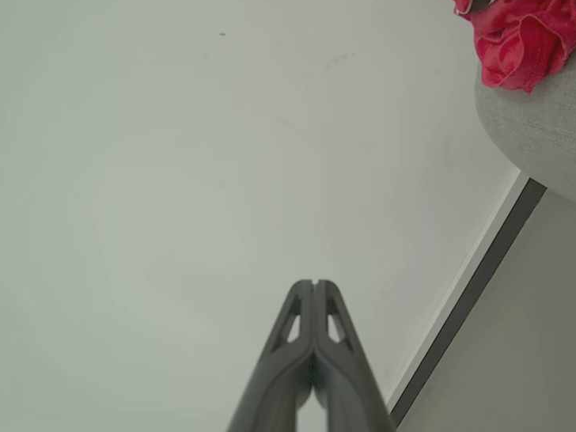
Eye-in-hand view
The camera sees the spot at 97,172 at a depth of 649 millimetres.
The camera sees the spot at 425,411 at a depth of 812 millimetres.
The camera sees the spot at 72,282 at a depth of 715 millimetres.
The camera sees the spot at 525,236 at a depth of 690 millimetres.
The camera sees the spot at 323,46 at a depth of 588 millimetres.
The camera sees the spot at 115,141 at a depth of 633 millimetres.
